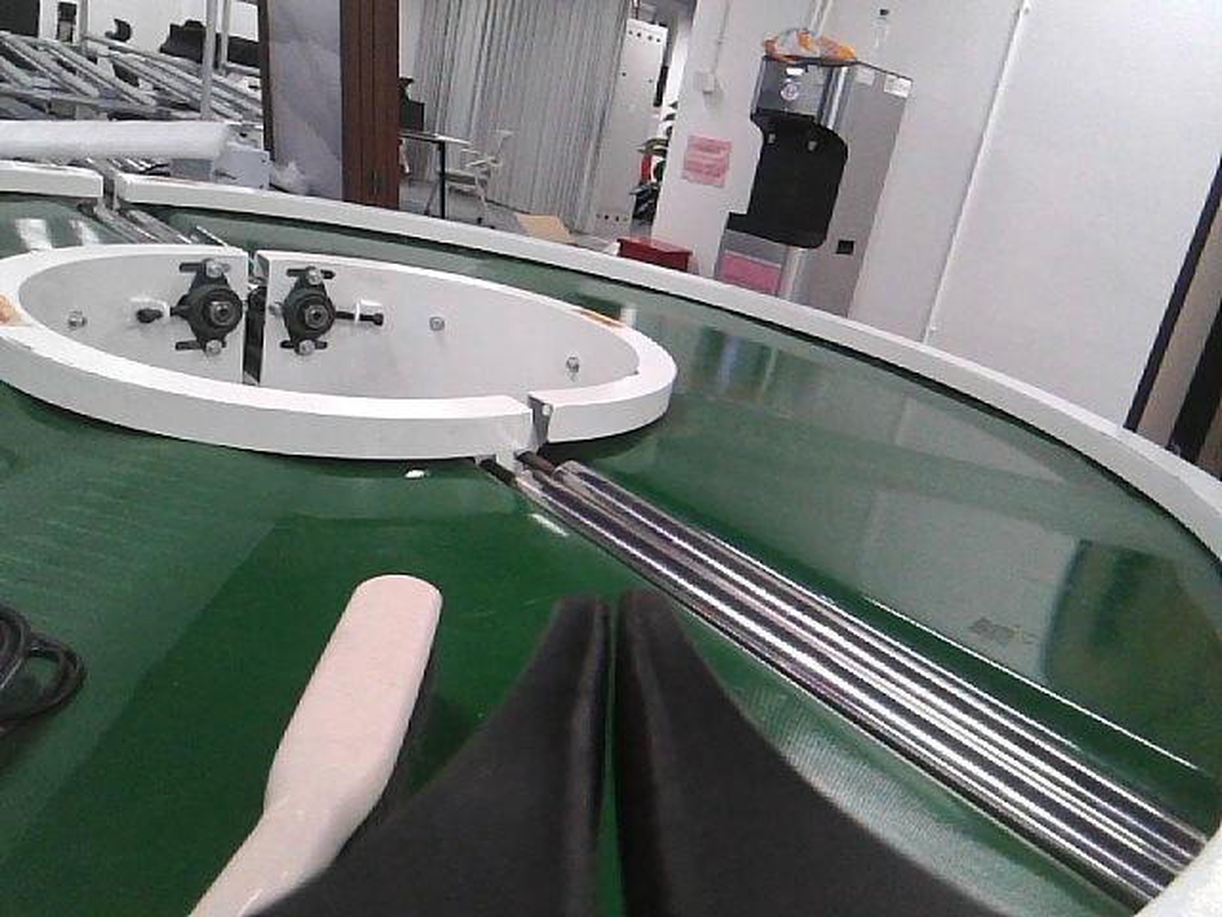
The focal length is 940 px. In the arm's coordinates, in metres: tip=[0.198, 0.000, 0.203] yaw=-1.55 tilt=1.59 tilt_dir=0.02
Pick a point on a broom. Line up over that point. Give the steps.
Broom: at (354, 717)
Spot straight below the gripper: below the image
Gap right in the image ≈ -0.057 m
Gap up in the image ≈ 0.160 m
Image right, in the arm's axes = (cos(yaw), sin(yaw)) = (cos(-1.55), sin(-1.55)) = (0.021, -1.000)
Image up, in the arm's axes = (-sin(yaw), cos(yaw)) = (1.000, 0.021)
Move = gap right · image right + gap up · image up = -0.057 · (0.021, -1.000) + 0.160 · (1.000, 0.021) = (0.159, 0.060) m
New position = tip + move = (0.198, 0.000) + (0.159, 0.060) = (0.357, 0.060) m
Length of the move = √(0.159² + 0.060²) = 0.170 m
Lined up already (within 0.02 m)? 0.170 ≥ 0.02, so no
